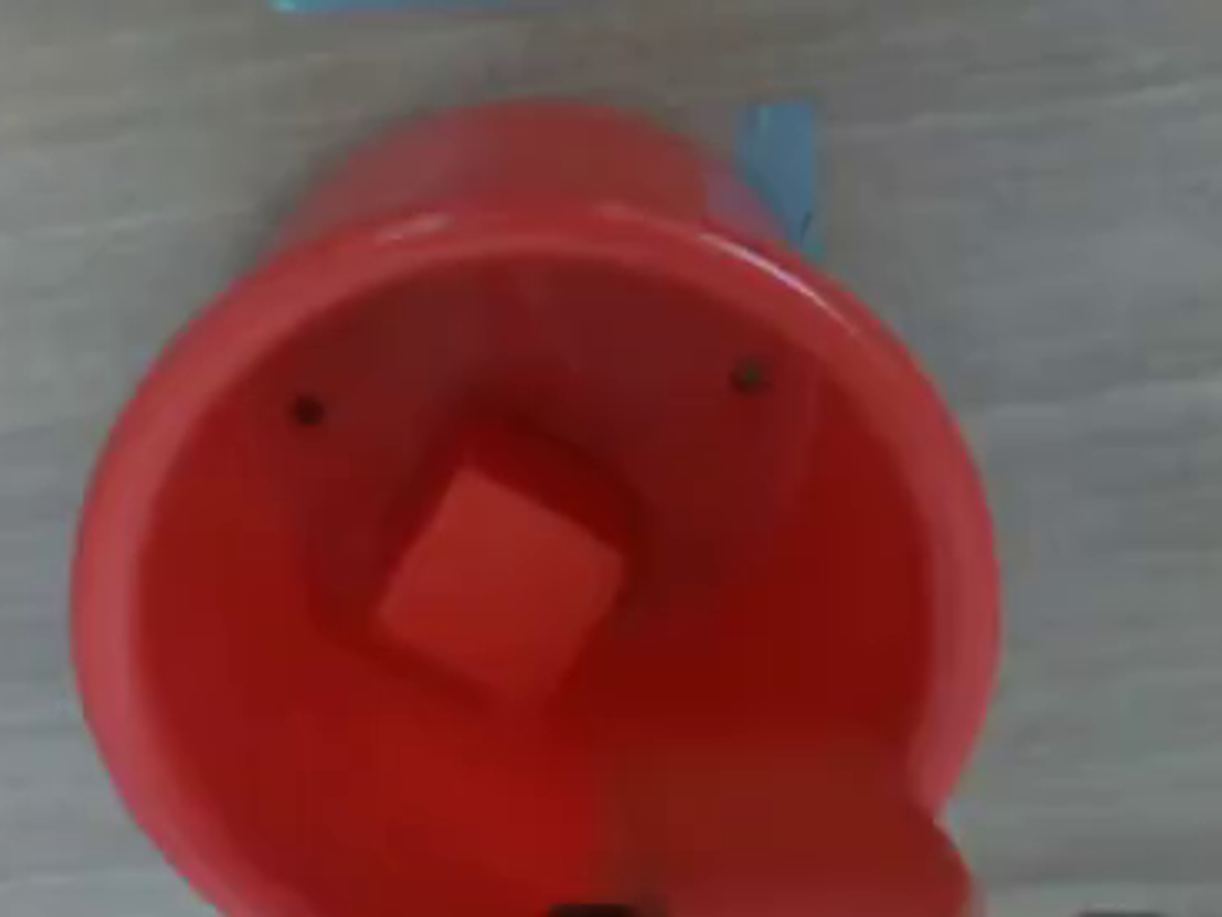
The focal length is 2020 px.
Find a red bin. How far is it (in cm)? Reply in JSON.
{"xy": [220, 649], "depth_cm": 23.8}
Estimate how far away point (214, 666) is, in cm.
23.4
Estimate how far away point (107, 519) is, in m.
0.198
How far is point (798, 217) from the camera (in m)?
0.268
